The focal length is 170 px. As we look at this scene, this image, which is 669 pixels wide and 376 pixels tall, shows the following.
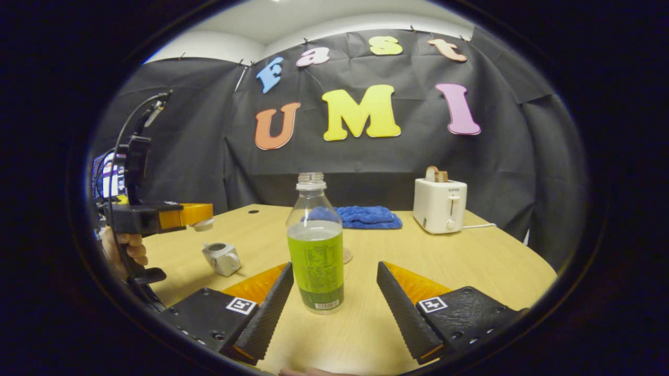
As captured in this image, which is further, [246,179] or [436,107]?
[246,179]

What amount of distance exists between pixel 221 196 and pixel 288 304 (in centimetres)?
110.5

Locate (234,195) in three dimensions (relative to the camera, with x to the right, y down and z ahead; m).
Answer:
(-0.704, 0.019, 1.018)

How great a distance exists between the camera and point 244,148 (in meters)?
0.946

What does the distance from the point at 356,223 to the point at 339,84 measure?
780 mm

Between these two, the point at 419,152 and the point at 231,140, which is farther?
the point at 231,140

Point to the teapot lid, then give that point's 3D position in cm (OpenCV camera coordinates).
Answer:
(203, 224), at (-21.3, 5.9, 20.3)

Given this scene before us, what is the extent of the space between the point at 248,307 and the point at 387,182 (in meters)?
0.673

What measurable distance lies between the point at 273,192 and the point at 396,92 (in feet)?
2.851

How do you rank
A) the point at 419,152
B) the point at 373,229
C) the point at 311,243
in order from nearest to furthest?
the point at 311,243 → the point at 373,229 → the point at 419,152

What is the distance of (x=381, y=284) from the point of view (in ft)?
0.404

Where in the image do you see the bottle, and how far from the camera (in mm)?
[318,261], 151 mm

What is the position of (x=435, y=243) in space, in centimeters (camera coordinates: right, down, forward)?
(25.3, 14.5, 35.0)

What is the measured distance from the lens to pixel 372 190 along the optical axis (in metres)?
0.699

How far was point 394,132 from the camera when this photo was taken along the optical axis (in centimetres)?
63.4

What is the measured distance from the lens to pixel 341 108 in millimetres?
708

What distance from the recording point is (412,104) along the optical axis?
58.7 centimetres

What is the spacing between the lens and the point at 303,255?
150 millimetres

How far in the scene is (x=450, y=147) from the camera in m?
0.543
